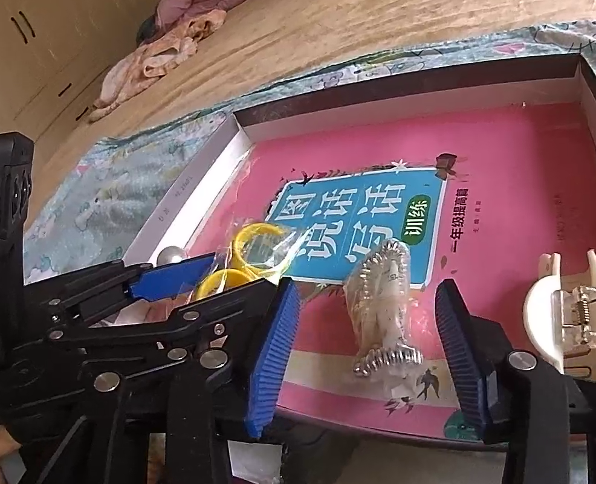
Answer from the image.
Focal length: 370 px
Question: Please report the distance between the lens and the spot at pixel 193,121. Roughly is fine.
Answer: 48 cm

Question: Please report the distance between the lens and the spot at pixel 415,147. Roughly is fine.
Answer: 23 cm

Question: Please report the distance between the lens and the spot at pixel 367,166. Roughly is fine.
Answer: 24 cm

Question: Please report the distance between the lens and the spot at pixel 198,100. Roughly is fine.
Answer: 54 cm

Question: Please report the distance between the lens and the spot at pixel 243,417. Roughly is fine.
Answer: 7 cm

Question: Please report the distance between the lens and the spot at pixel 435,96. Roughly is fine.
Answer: 24 cm

